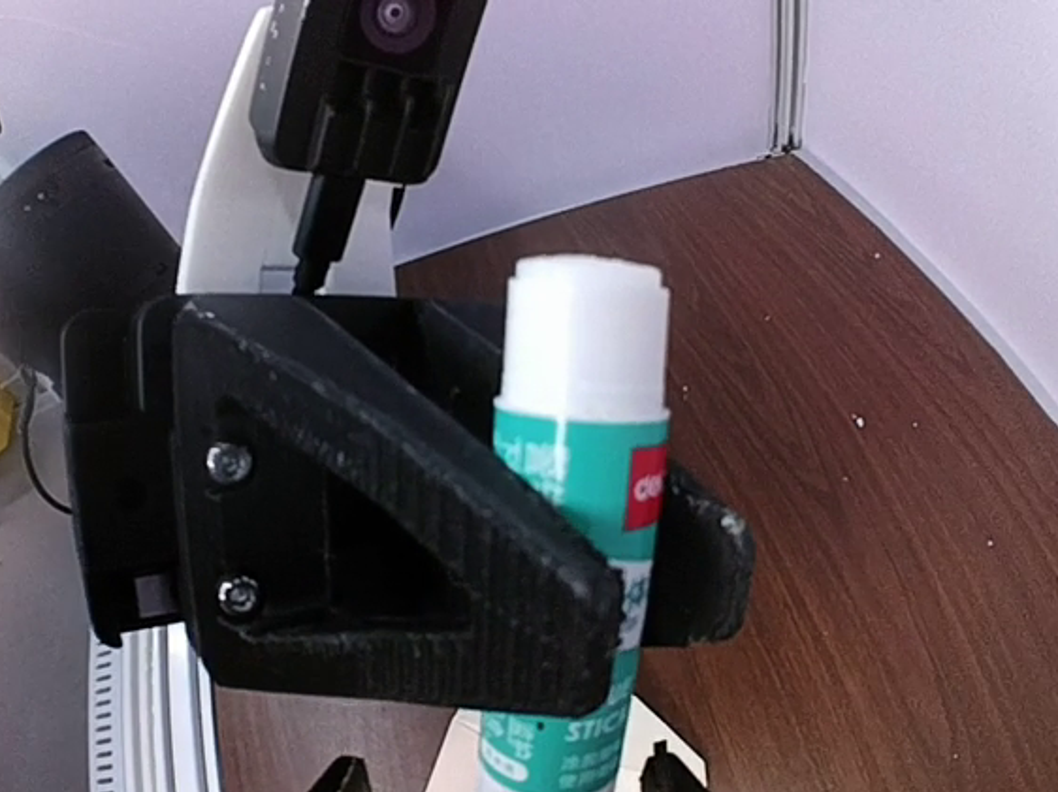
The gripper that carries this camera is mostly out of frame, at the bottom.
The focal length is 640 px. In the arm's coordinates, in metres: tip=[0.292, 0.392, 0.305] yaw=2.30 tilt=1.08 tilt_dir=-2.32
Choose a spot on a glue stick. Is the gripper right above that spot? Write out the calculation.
Glue stick: pixel (580, 409)
Spot straight below the gripper: (505, 789)
Error right in the image ≈ 0.018 m
Error up in the image ≈ 0.028 m
Image right, in the arm's axes = (cos(yaw), sin(yaw)) = (cos(2.30), sin(2.30)) = (-0.666, 0.746)
Image up, in the arm's axes = (-sin(yaw), cos(yaw)) = (-0.746, -0.666)
Move = error right × image right + error up × image up = 0.018 × (-0.666, 0.746) + 0.028 × (-0.746, -0.666) = (-0.033, -0.005) m
New position = tip + move = (0.292, 0.392) + (-0.033, -0.005) = (0.259, 0.387) m
Length of the move = √((-0.033)² + (-0.005)²) = 0.033 m
Lined up (within 0.02 m)? 0.033 ≥ 0.02, so no
